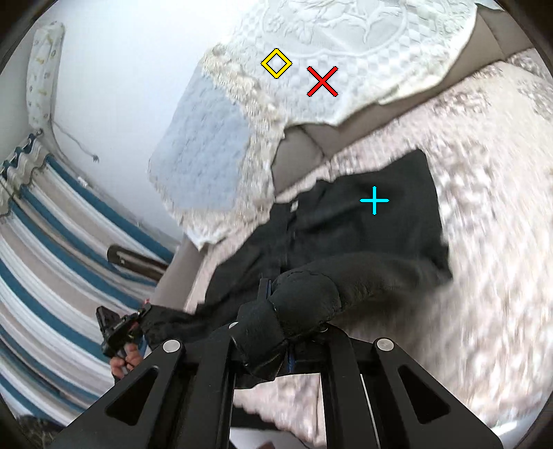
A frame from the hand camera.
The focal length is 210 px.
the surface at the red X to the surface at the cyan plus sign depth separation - 0.11 metres
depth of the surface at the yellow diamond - 0.44 metres
